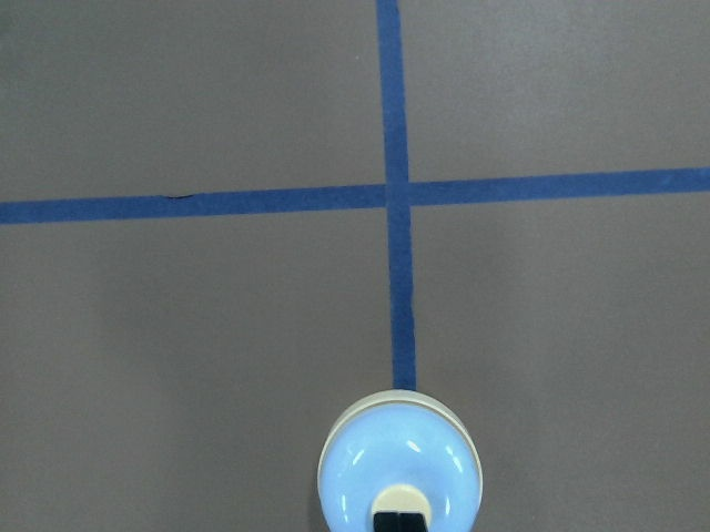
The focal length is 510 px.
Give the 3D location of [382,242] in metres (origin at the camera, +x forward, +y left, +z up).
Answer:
(0.216, -0.011, 0.009)

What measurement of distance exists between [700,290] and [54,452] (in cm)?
27.9

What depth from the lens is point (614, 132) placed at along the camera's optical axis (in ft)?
0.690

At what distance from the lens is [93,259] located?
0.733ft

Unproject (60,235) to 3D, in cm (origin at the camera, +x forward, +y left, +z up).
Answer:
(22.5, 13.0, 1.3)

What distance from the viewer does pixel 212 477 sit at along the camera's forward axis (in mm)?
217

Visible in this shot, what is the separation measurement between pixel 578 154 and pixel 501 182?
1.31 inches

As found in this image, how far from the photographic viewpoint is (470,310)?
0.697 ft

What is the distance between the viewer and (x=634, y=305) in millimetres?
208

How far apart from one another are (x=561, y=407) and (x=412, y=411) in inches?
2.67

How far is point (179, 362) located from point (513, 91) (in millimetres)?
182

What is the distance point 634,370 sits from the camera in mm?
207

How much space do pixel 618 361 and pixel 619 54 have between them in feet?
0.414

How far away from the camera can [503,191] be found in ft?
0.698

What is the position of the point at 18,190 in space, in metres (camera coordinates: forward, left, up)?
(0.227, 0.150, 0.033)

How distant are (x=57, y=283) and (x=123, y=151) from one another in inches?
2.56

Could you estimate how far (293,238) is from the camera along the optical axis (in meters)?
0.218

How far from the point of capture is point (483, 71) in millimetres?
215
